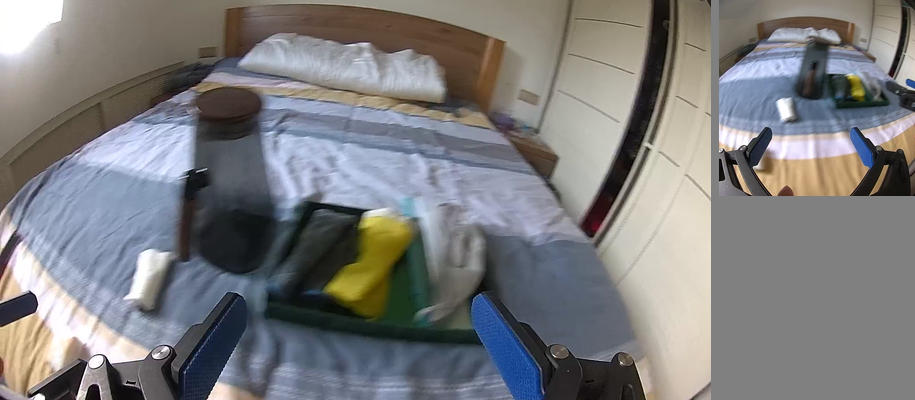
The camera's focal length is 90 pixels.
Which is closer to the camera if you compare the surface at (845, 101) and the crumpled white cloth located at (872, 86)? Answer in a sentence.
Of the crumpled white cloth located at (872, 86) and the surface at (845, 101), the one nearer the lens is the surface at (845, 101).
Please tell me whether the tall dark cylinder located at (814, 72) or the striped bedcover located at (749, 90) is farther from the camera. Answer in a sentence.
Of the tall dark cylinder located at (814, 72) and the striped bedcover located at (749, 90), the more distant from the viewpoint is the striped bedcover.
distance camera the white roll located at (786, 109)
Answer in a sentence.
The camera is separated from the white roll located at (786, 109) by 28.9 centimeters.
How far does the camera sit from the dark grey cloth located at (840, 87)? Answer in a sentence.
The camera's distance to the dark grey cloth located at (840, 87) comes out to 38.8 centimeters.
As seen in the photo, which lies farther from the camera: the yellow cloth located at (857, 87) or the surface at (884, 66)? Answer in a sentence.
Of the pair the yellow cloth located at (857, 87) and the surface at (884, 66), the one farther out is the surface at (884, 66).
